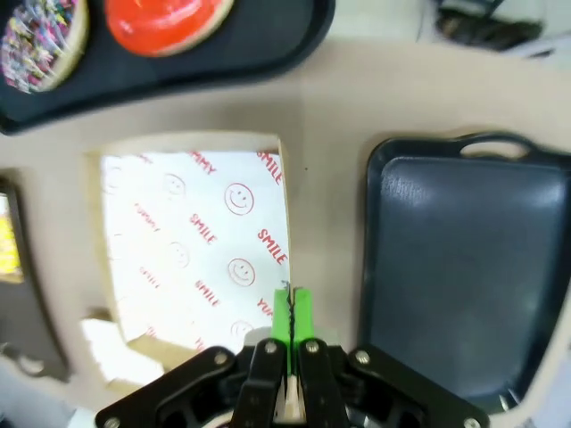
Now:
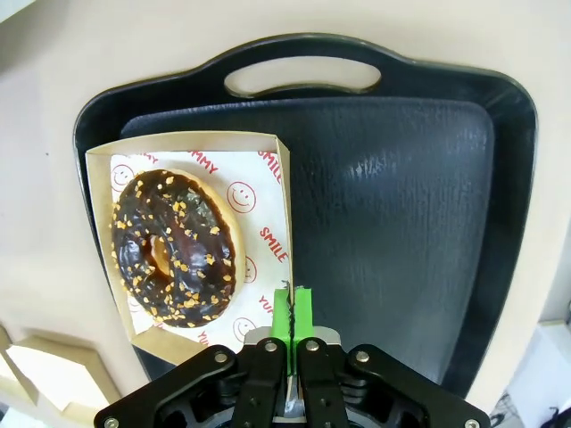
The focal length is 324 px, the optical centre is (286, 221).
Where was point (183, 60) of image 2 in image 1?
[427, 127]
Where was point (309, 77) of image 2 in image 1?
[493, 149]
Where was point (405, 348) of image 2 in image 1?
[515, 315]
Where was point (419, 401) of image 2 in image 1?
on the gripper
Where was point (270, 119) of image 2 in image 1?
[473, 170]
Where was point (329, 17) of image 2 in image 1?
[501, 116]
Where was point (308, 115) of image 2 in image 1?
[490, 170]
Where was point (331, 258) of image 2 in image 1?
[490, 252]
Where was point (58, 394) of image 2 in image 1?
hidden
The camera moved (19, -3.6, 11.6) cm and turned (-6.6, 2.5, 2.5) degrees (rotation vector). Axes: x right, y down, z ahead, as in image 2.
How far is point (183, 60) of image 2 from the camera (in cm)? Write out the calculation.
Match in image 1: (427, 127)
Lens distortion: too large to triangulate
Depth by eye ≈ 17.7 cm
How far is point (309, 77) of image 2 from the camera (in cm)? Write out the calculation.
Match in image 1: (493, 149)
Lens distortion: too large to triangulate
Depth by eye ≈ 17.1 cm
